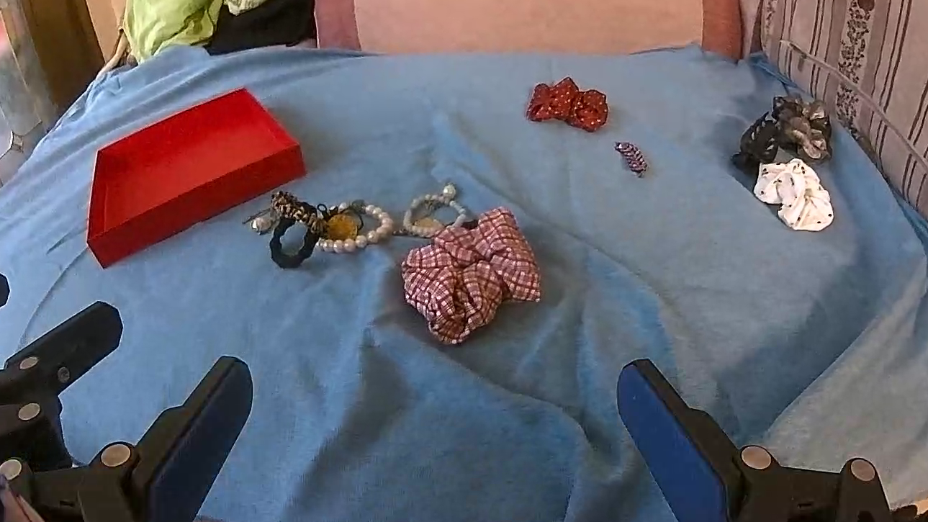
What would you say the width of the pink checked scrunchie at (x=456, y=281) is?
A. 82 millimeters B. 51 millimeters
A.
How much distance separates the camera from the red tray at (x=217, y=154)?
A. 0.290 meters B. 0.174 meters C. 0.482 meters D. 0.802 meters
C.
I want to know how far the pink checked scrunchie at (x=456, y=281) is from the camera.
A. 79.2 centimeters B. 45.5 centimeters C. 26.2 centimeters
C.
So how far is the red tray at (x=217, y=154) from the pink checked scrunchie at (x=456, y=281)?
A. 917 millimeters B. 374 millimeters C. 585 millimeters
B.
